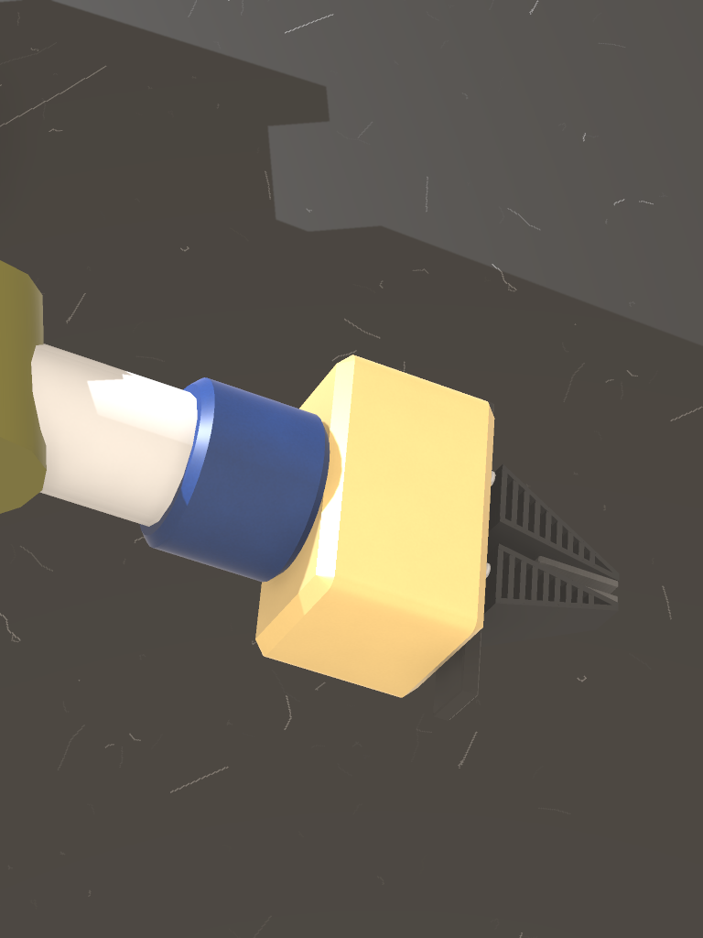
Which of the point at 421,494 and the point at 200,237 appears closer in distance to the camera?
the point at 421,494

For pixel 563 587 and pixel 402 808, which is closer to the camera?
pixel 563 587

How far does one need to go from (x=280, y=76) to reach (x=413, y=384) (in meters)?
0.397

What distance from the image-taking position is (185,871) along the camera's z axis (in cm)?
98.0

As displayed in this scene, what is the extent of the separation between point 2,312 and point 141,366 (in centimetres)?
34.8

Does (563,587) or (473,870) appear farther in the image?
(473,870)

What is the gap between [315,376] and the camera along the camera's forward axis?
3.553ft

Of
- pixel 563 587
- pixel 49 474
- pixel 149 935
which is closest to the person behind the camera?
pixel 49 474

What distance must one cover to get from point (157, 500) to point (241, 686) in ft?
0.895

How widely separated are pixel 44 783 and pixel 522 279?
0.992 ft

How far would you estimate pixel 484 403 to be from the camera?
804 mm

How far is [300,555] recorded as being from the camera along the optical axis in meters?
0.765

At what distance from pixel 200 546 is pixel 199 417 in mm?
39

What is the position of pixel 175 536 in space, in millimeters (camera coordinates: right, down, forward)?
(-52, 20, 757)

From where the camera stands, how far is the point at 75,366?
749 millimetres

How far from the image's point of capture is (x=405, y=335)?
3.582ft

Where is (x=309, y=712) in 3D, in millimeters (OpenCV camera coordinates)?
(-17, 96, 1010)

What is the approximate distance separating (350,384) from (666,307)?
0.345 meters

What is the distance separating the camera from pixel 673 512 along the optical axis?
1050 mm

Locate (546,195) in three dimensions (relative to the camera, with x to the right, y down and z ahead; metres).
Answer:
(0.086, -0.121, 1.125)

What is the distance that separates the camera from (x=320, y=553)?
0.751 metres

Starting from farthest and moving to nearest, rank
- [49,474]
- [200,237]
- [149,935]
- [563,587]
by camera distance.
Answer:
[200,237] > [149,935] > [563,587] > [49,474]

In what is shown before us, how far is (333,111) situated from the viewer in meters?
1.148
